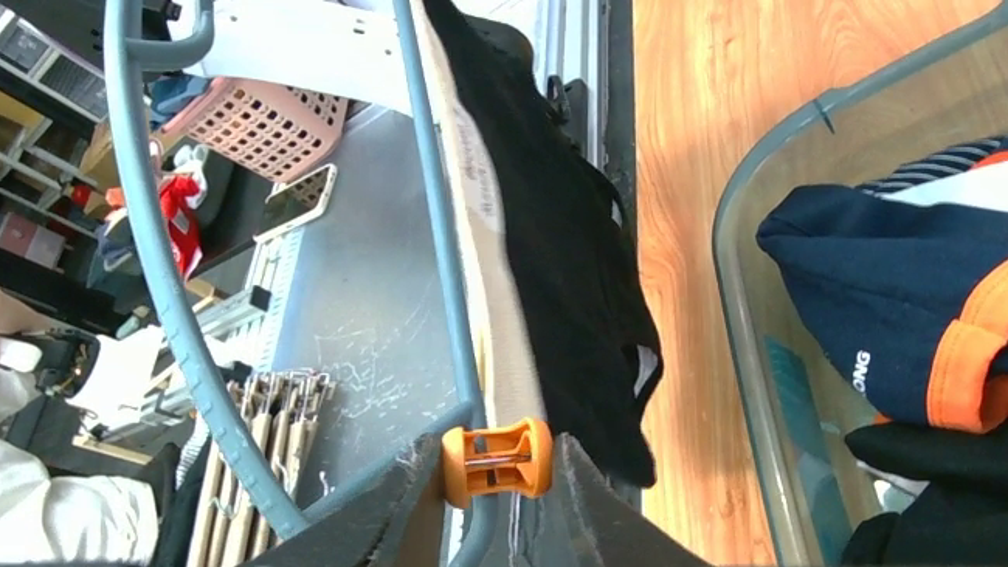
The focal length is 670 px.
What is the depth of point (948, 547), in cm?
23.7
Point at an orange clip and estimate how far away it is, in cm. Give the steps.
Location: (497, 460)
Opposite edges: (493, 427), (502, 492)
Size in pixels = √((502 − 493)² + (492 − 427)²) = 66 px
Actual size ≈ 1.4 cm
Depth = focal length × actual size / size in pixels = 670 × 1.4 / 66 = 14.2 cm
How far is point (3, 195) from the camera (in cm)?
429.1
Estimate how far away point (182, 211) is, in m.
1.154
